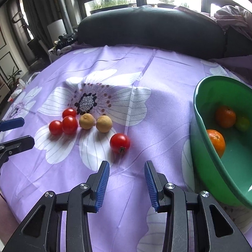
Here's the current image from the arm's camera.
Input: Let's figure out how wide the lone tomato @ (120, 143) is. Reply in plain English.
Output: My estimate is 0.027 m.
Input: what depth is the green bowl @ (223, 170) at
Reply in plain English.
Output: Somewhere near 0.066 m.
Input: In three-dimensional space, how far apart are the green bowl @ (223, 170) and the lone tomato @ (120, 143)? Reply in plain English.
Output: approx 0.121 m
